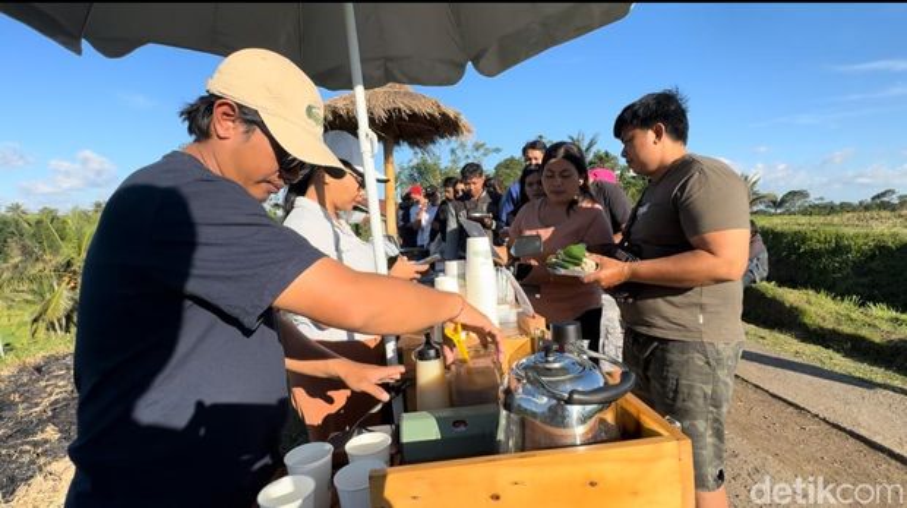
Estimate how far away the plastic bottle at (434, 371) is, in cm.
129.6
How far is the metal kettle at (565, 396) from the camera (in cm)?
89.9
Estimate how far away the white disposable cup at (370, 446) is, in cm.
104.8
